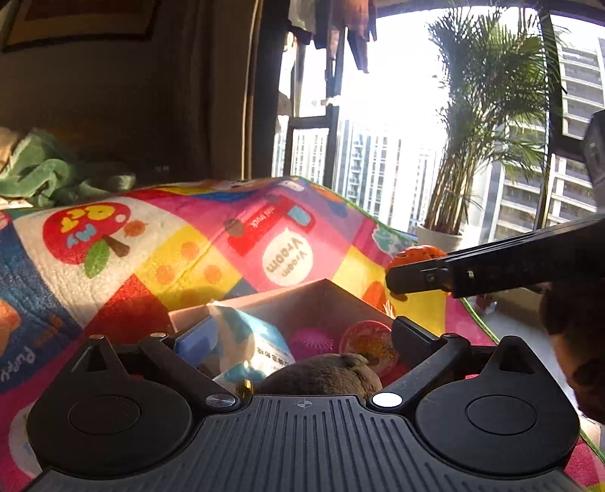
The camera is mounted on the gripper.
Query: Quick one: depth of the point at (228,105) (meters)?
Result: 0.630 m
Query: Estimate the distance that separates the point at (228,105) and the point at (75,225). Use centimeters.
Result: 49.7 cm
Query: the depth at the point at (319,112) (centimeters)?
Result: 272.6 cm
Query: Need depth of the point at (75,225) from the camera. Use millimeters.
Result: 275 mm
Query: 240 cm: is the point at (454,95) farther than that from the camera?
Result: no
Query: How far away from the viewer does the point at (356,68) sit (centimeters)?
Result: 191.5 cm
